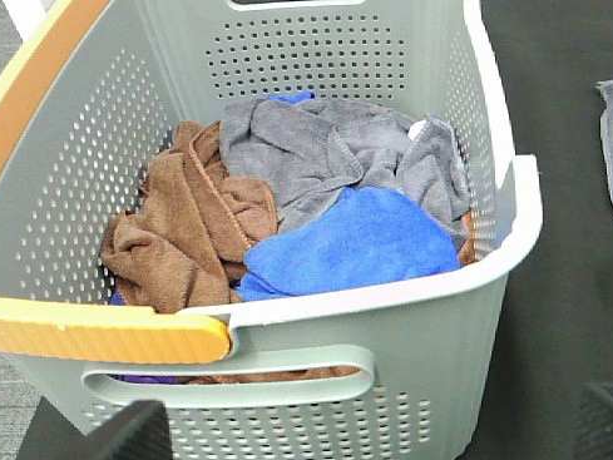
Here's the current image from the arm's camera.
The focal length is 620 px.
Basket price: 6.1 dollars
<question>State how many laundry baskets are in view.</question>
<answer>One basket.</answer>
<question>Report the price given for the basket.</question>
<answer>The basket's price is 6.1 dollars.</answer>
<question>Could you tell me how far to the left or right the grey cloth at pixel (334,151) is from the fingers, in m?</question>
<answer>Seen from the wrist camera, the grey cloth at pixel (334,151) is offset from the fingertips by 0.021 metres to the left.</answer>
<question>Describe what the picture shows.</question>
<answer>A pale grey-green plastic basket with perforated sides and a yellow-orange handle sits on a dark surface, filled with brown, grey and blue cloths.</answer>
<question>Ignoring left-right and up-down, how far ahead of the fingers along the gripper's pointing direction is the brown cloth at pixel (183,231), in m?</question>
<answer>Only counting the approach direction, the brown cloth at pixel (183,231) is forward of the fingertip plane by 0.306 metres.</answer>
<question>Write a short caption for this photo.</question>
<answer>A plastic basket holds a pile of crumpled cloths.</answer>
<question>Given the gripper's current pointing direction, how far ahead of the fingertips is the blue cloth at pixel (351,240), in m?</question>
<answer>The remaining forward travel before the fingers are even with the blue cloth at pixel (351,240) is 0.293 metres.</answer>
